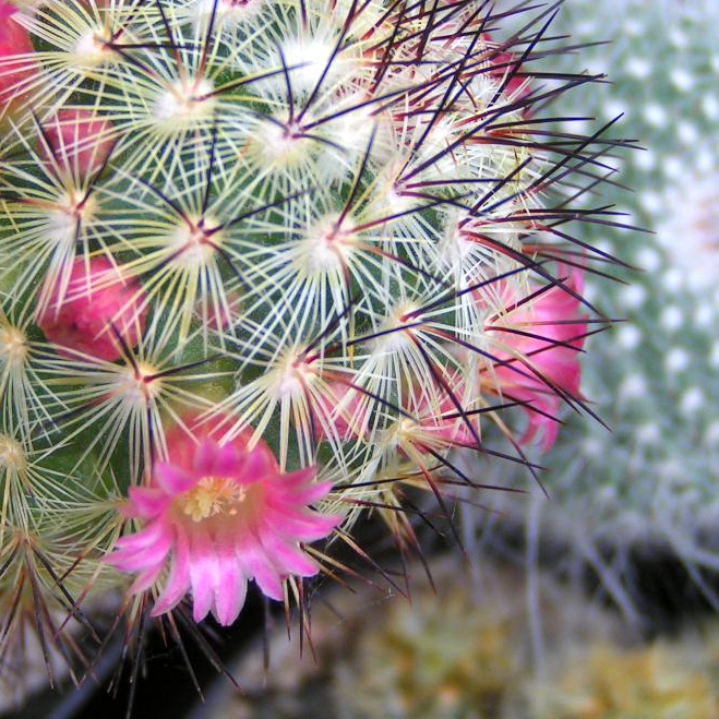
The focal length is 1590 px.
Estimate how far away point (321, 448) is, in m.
0.11
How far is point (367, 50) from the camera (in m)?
0.11
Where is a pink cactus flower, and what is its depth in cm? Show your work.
Pixel: (220, 522)
Edge pixels: (120, 568), (314, 472)
Apparent span = √((314 - 120)² + (568 - 472)²) = 216 px
Physical span ≈ 1.4 cm
Distance = focal length · physical span / apparent span = 1590 · 1.4 / 216 = 10.3 cm
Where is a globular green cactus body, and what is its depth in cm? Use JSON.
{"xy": [135, 273], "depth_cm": 10.1}
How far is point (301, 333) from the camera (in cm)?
10.4
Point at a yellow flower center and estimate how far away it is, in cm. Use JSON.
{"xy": [213, 498], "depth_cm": 10.4}
